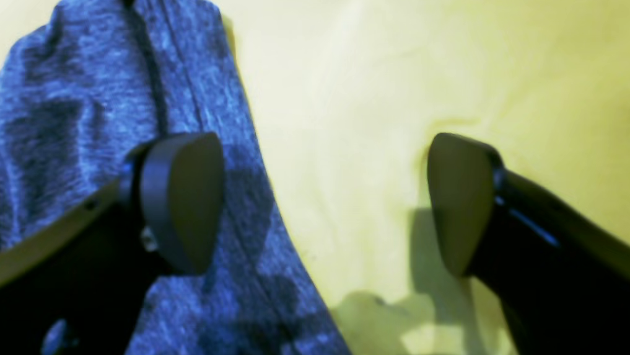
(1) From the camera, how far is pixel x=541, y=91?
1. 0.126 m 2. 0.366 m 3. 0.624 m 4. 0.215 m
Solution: 1
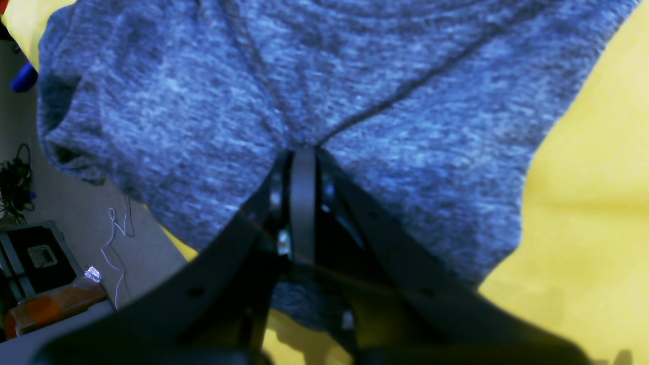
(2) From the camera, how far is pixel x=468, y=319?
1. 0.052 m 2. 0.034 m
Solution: 1
